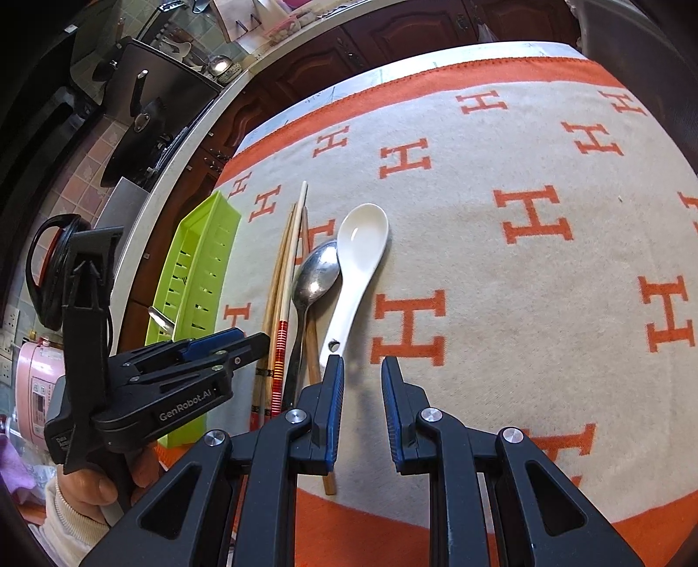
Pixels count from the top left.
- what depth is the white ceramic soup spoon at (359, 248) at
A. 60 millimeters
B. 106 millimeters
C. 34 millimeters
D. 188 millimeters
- D. 188 millimeters
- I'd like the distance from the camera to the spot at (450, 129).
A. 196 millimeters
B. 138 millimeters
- A. 196 millimeters
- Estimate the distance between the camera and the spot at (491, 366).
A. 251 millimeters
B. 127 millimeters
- B. 127 millimeters
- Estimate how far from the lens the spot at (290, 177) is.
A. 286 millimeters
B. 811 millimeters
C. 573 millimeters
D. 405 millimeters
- A. 286 millimeters
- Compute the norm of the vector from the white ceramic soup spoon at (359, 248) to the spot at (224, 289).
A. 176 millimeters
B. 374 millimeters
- A. 176 millimeters
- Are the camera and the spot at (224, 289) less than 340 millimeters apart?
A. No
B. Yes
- B. Yes
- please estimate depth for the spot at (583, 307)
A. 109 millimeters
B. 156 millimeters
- A. 109 millimeters
